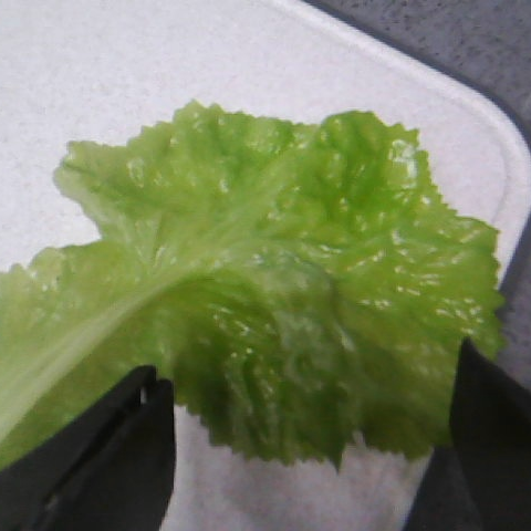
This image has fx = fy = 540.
From the end effector's own viewpoint, up or down to point at the lettuce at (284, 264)?
Answer: up
I want to know how far the plate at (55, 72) is from the camera. Give it in cm. Leave out the unit.
Answer: 18.6
how far do I still have to push forward to be even with the lettuce
Give it in cm. Leave out the unit.
Answer: 3.3
My hand camera: how far up or down to the plate from my aim? Give it in cm. Leave out the unit. Count down as positive.
Answer: -6.3
